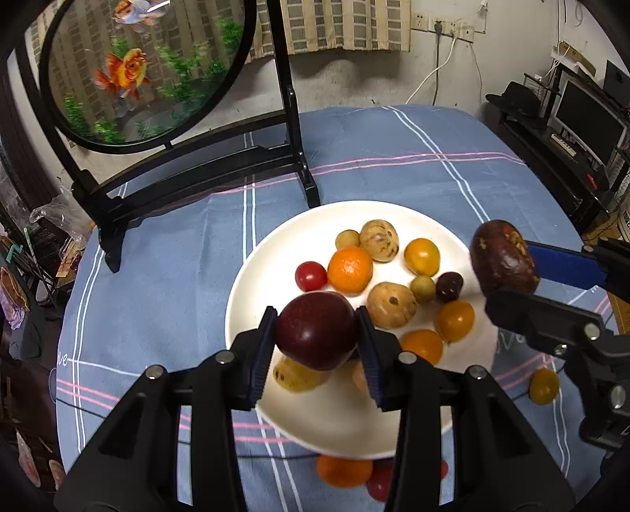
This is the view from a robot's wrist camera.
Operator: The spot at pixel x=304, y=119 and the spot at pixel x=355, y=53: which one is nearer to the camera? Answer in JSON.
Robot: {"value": "spot at pixel x=304, y=119"}
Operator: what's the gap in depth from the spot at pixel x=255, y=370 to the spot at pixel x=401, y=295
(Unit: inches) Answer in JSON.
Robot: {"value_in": 4.9}
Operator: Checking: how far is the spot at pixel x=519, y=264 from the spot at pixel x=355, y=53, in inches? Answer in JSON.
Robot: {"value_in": 38.1}
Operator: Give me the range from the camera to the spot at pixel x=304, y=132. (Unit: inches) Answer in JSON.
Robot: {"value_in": 16.5}
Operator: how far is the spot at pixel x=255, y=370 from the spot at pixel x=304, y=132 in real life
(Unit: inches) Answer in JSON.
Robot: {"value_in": 17.0}
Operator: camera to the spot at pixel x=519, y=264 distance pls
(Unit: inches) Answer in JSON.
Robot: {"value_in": 2.8}
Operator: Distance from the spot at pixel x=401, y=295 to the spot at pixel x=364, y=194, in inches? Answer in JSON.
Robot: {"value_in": 6.3}
